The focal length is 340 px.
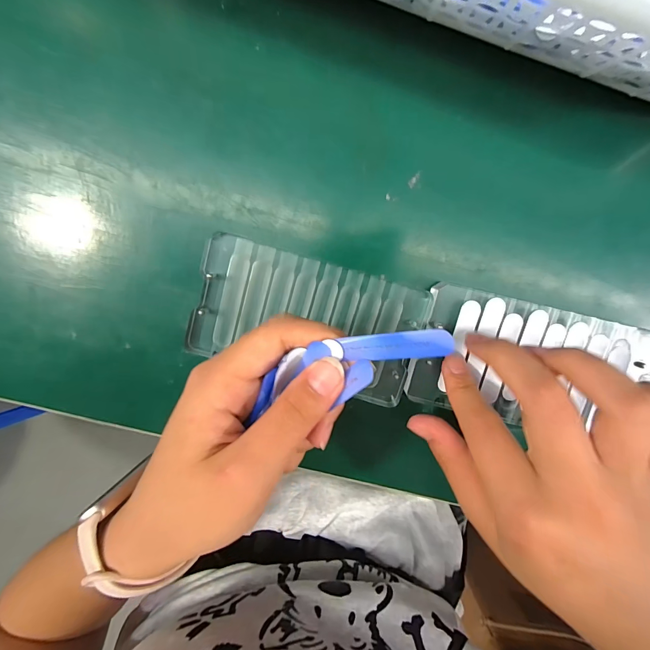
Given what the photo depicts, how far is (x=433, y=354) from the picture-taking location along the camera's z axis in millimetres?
121

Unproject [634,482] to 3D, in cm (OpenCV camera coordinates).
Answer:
(11.7, 6.0, 13.1)

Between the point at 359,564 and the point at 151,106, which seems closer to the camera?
the point at 151,106

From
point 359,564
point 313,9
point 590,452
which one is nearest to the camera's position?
point 590,452

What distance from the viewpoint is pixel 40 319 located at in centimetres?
19.9

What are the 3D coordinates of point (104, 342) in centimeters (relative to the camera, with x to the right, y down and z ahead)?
(-13.0, 1.0, 20.3)

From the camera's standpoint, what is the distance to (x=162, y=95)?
176mm

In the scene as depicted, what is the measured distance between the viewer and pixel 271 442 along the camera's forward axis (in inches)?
5.06

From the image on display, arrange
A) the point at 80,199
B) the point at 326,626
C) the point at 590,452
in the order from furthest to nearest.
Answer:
the point at 326,626
the point at 80,199
the point at 590,452

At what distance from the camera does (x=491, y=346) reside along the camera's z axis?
15.3 centimetres

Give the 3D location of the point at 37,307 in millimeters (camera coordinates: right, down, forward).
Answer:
(-165, -10, 198)

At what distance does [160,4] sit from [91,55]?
0.04 metres

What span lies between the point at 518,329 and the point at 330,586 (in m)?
0.21

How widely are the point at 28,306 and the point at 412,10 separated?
0.25m

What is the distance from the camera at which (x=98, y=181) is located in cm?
18.6

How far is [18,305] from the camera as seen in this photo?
19.7 cm

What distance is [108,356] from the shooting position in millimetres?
205

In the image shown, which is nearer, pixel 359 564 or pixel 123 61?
pixel 123 61

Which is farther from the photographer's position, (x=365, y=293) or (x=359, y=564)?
(x=359, y=564)

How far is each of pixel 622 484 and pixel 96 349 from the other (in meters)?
0.26

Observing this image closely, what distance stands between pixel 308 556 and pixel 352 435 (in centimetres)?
13.7

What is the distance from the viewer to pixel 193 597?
24.7 cm

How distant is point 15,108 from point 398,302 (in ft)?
0.73
